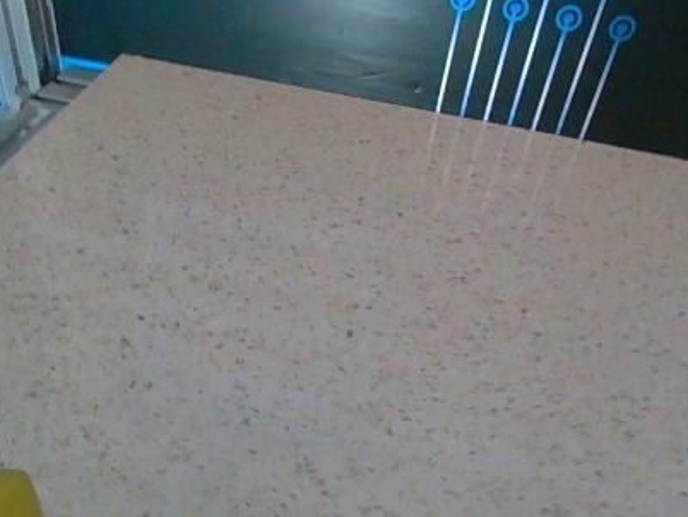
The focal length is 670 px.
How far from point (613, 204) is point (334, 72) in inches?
8.81

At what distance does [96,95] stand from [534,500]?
1.269 ft

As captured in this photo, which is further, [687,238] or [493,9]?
[493,9]

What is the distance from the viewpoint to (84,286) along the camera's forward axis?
1.076 feet

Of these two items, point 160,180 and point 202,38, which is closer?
point 160,180

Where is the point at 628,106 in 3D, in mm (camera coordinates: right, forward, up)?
(209, 483, 111)

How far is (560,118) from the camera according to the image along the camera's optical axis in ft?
1.630

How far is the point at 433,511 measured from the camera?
0.256 m

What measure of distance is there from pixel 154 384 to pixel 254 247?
0.337 feet

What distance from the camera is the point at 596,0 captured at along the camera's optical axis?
444 millimetres

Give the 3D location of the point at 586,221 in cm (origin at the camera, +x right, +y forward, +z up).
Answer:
(15.3, 41.8, 2.3)

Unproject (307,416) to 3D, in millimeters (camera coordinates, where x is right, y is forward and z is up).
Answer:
(-16, 283, -67)

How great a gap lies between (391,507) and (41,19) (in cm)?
44.6

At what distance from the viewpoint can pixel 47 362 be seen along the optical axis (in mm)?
290

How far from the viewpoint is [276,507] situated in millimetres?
251

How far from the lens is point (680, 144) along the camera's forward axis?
0.493 m

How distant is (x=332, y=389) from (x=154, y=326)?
89mm

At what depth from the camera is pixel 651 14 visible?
444 millimetres

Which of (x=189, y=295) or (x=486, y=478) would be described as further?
(x=189, y=295)

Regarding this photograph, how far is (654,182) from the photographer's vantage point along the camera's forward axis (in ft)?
1.527

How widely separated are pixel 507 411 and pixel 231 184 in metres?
0.212

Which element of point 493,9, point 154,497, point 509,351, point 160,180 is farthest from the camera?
point 493,9

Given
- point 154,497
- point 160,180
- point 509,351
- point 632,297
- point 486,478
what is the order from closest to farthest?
1. point 154,497
2. point 486,478
3. point 509,351
4. point 632,297
5. point 160,180
